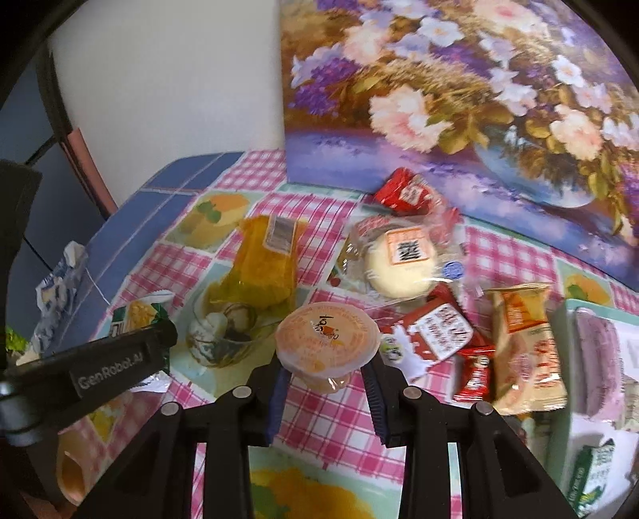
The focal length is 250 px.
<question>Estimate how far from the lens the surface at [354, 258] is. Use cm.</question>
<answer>19.1 cm.</answer>
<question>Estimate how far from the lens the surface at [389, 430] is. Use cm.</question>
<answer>6.4 cm.</answer>
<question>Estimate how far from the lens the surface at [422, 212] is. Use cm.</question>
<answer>20.1 cm.</answer>
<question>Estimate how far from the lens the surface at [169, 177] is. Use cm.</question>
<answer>43.7 cm.</answer>
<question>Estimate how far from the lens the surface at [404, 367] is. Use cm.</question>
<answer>13.6 cm.</answer>
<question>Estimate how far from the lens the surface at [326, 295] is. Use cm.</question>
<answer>20.3 cm.</answer>
